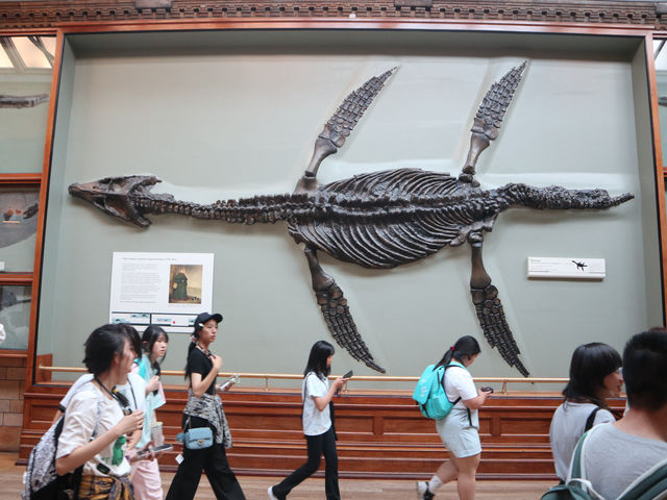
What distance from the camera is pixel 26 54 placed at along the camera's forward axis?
249 inches

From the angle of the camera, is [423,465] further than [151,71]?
No

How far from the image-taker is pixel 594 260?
5.80 metres

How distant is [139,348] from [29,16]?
520 cm

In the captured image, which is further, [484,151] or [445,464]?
[484,151]

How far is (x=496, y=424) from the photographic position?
17.3ft

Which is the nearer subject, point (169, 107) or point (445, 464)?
point (445, 464)

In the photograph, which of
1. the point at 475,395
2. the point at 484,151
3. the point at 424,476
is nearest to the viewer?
the point at 475,395

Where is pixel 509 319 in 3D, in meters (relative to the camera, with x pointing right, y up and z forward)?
(1.95, -0.77, 5.76)

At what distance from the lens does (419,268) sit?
5812 millimetres

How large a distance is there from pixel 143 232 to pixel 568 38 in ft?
17.7

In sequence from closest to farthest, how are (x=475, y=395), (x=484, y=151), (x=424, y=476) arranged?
(x=475, y=395)
(x=424, y=476)
(x=484, y=151)

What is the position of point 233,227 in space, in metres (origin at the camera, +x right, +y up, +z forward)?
(-1.15, 0.26, 5.97)

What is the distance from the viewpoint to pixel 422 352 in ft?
18.7

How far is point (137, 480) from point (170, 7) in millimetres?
5131

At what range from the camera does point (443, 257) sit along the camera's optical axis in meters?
5.84

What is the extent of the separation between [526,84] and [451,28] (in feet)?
3.74

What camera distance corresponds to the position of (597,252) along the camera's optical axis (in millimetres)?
5852

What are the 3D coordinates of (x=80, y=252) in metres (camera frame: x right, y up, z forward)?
(-2.93, -0.03, 6.01)

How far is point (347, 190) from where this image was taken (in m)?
5.84

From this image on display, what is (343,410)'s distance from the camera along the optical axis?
529 cm

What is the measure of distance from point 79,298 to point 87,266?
0.38 metres

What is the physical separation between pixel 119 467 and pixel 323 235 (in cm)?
386
